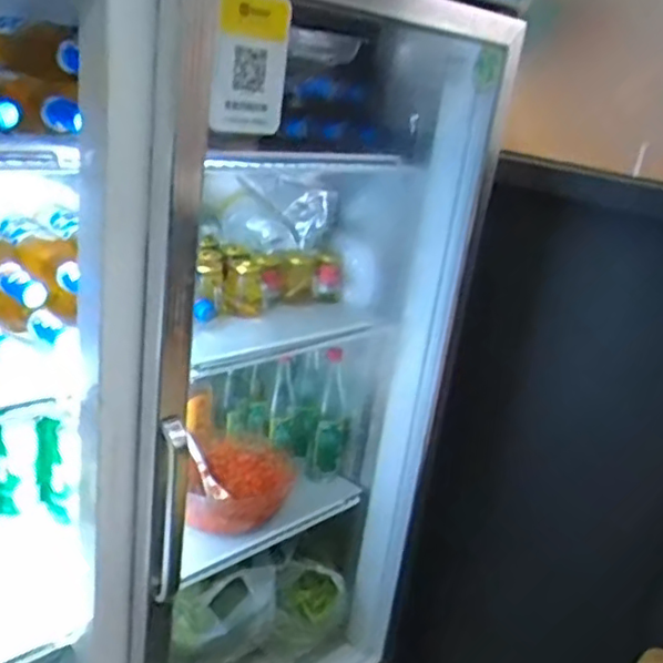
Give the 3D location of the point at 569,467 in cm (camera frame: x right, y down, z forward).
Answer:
(45.8, 26.2, 136.0)

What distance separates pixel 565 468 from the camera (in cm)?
136.6

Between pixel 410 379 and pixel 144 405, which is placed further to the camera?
pixel 410 379

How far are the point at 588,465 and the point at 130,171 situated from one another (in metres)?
1.020

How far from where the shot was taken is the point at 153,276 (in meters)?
0.721

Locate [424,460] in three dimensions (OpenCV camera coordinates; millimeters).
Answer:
(164, 229, 1252)

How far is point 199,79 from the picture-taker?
655 mm

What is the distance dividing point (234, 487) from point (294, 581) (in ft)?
0.795

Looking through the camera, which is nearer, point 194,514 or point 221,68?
point 221,68

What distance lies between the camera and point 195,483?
1.189 meters

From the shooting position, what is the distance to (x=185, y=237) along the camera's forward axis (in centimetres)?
70.2

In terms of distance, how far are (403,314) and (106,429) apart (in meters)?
0.531

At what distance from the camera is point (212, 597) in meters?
1.120

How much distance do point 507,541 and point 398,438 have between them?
42.9 cm

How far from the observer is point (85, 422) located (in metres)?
0.790

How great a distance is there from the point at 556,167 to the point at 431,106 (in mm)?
220

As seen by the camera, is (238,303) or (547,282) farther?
(547,282)

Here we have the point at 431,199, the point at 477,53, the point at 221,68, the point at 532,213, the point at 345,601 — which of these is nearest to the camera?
the point at 221,68

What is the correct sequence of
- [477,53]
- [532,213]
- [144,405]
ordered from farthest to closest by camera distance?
[532,213] > [477,53] > [144,405]

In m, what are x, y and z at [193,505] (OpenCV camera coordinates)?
(-0.210, 0.264, 1.075)

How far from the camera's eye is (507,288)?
1286 millimetres

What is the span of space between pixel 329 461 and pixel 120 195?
0.736m

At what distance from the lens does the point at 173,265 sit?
2.342 ft
